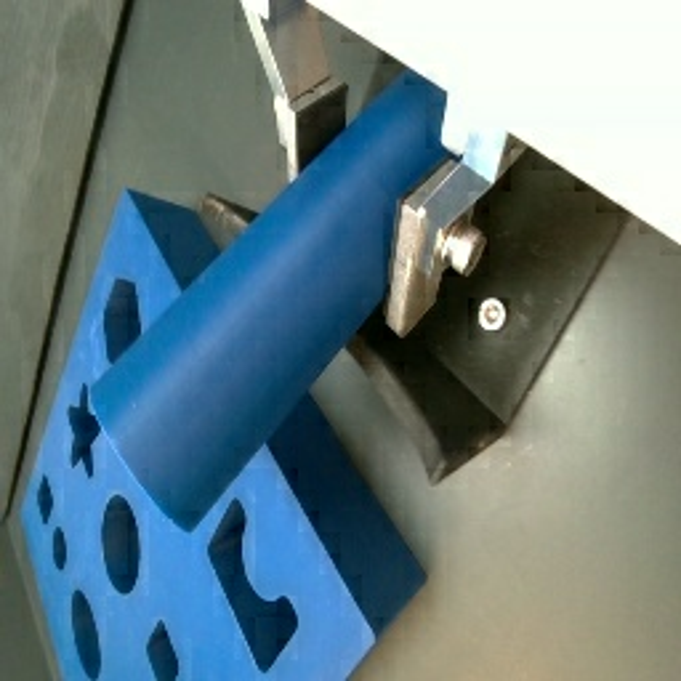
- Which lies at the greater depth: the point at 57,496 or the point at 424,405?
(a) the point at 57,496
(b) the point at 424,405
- (a) the point at 57,496
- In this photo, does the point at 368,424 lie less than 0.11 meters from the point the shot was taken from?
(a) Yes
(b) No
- (b) No
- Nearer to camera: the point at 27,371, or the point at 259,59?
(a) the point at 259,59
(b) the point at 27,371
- (a) the point at 259,59
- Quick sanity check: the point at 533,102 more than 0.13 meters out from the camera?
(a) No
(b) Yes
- (a) No
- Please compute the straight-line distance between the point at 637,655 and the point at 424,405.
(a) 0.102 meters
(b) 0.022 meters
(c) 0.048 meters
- (a) 0.102 meters
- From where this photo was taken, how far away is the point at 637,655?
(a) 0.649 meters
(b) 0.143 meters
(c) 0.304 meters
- (b) 0.143 meters
